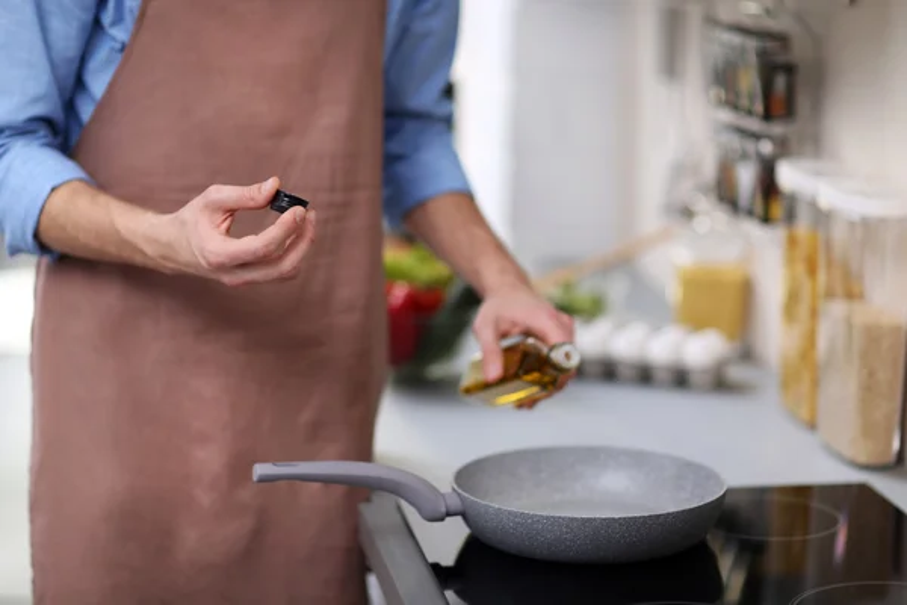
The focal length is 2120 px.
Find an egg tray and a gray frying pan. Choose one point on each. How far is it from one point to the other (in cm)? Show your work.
Egg tray: at (655, 374), depth ~ 279.8 cm
Gray frying pan: at (554, 501), depth ~ 199.1 cm
Difference across the image ~ 19.5 cm
Depth difference = 279.8 - 199.1 = 80.7 cm
Total distance = sqrt(difference across the image**2 + depth difference**2) = sqrt(19.5**2 + 80.7**2) = 83.0 cm
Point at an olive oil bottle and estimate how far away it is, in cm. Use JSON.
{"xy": [520, 372], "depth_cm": 206.3}
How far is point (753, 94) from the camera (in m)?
2.683
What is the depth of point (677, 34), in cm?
333.2
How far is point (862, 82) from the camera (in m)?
2.462
